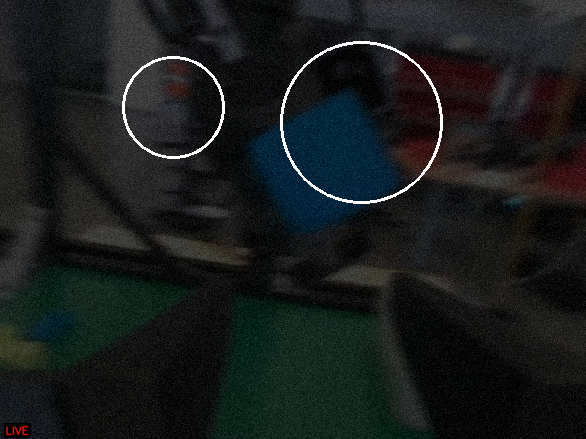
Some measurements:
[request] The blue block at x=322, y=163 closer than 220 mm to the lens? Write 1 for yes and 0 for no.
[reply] 1
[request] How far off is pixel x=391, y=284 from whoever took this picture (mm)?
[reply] 107 mm
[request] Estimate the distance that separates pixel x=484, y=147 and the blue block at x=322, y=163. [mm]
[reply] 2588 mm
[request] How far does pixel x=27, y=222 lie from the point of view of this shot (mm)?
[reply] 593 mm
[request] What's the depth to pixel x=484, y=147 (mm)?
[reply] 2406 mm
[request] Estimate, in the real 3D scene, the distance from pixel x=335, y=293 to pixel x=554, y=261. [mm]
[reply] 2680 mm
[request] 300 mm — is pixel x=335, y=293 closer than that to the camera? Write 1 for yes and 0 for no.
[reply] 0
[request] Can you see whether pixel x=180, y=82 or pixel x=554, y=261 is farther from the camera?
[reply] pixel x=554, y=261
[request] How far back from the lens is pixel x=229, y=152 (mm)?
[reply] 188 mm
